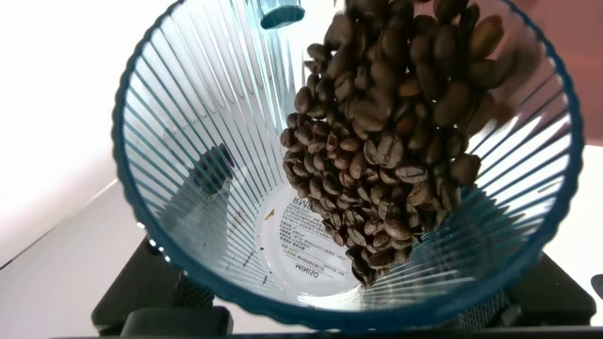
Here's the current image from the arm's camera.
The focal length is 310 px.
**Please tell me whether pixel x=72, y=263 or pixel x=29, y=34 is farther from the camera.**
Pixel x=72, y=263

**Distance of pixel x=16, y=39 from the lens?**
31.2 cm

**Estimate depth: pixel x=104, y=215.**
54.2 cm

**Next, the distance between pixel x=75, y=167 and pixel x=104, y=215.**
10.5 cm

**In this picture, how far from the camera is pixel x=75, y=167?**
48.2 cm

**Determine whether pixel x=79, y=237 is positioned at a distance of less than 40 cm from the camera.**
No

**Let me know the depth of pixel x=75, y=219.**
54.0 cm

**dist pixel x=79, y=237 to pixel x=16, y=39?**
34.0 cm

